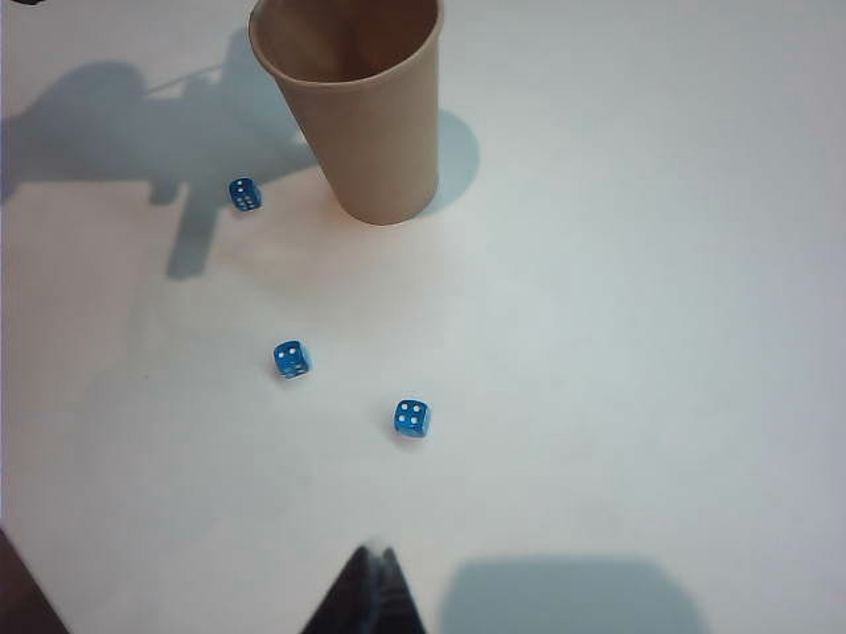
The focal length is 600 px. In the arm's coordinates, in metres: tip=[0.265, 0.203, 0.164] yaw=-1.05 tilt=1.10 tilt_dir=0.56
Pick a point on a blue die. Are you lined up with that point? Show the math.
Blue die: at (413, 412)
Where the gripper would land if it went straight down: (441, 622)
Offset right in the picture ≈ -0.010 m
Offset up in the picture ≈ 0.071 m
Picture right, in the arm's axes = (cos(yaw), sin(yaw)) = (cos(-1.05), sin(-1.05)) = (0.498, -0.867)
Picture up, in the arm's axes = (-sin(yaw), cos(yaw)) = (0.867, 0.498)
Move = offset right × picture right + offset up × picture up = -0.010 × (0.498, -0.867) + 0.071 × (0.867, 0.498) = (0.057, 0.044) m
Target = tip + move = (0.265, 0.203) + (0.057, 0.044) = (0.322, 0.247) m
Distance to move = √(0.057² + 0.044²) = 0.072 m
Lined up (within 0.02 m)? 0.072 ≥ 0.02, so no
